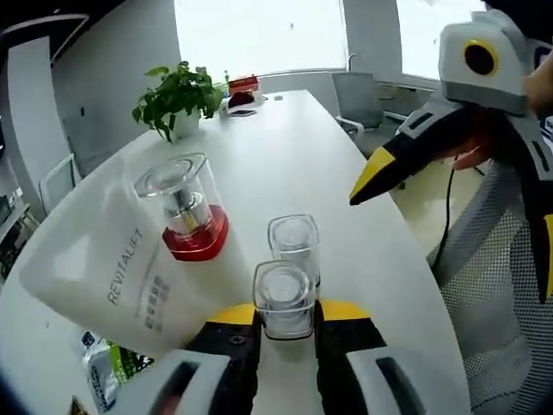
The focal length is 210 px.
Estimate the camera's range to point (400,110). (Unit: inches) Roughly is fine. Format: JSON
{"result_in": 69}
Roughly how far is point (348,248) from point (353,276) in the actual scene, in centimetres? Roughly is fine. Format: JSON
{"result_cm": 4}
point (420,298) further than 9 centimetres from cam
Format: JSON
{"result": true}
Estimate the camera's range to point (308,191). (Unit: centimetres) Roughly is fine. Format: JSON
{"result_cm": 36}
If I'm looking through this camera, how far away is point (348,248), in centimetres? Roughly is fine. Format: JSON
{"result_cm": 25}
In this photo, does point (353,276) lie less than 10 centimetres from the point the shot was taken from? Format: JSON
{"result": false}
